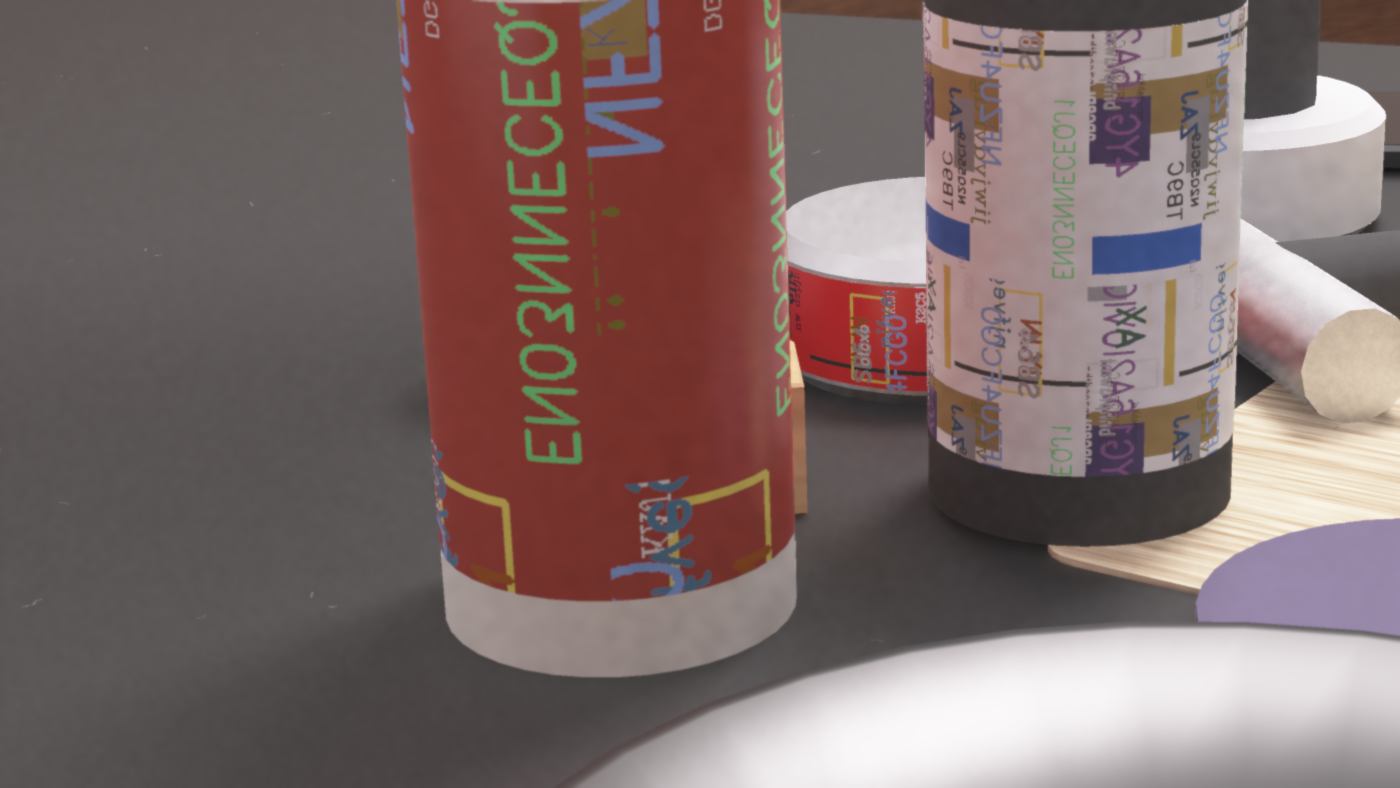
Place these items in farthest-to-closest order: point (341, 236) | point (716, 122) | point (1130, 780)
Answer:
point (341, 236) > point (716, 122) > point (1130, 780)

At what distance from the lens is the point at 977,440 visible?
1.652 ft

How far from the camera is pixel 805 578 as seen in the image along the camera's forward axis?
494 millimetres

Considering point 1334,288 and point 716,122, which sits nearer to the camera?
point 716,122

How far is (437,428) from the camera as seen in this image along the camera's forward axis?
46.2cm

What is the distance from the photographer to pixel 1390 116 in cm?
79.3

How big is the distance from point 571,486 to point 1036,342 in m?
0.102

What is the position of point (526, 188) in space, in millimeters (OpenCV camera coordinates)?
(-29, -35, 427)

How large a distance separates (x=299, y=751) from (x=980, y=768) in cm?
12.1

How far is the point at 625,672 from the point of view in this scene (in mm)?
456

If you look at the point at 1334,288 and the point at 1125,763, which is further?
the point at 1334,288

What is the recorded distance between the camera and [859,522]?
0.520 metres

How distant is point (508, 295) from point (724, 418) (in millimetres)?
45

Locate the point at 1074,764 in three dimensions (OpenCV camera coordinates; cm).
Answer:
(5.8, 5.7, 39.1)

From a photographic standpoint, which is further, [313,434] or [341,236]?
[341,236]

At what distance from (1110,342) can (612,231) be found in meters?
0.112

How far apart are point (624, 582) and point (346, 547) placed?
9.1cm

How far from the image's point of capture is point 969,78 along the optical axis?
480 mm

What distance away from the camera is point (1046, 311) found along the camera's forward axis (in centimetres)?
48.6

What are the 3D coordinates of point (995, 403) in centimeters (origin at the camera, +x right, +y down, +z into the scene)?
(5.8, 0.2, 49.7)

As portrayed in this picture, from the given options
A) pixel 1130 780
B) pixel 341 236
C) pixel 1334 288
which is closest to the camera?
pixel 1130 780

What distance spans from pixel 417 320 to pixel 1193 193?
0.249 m

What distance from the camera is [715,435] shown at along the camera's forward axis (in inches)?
17.60
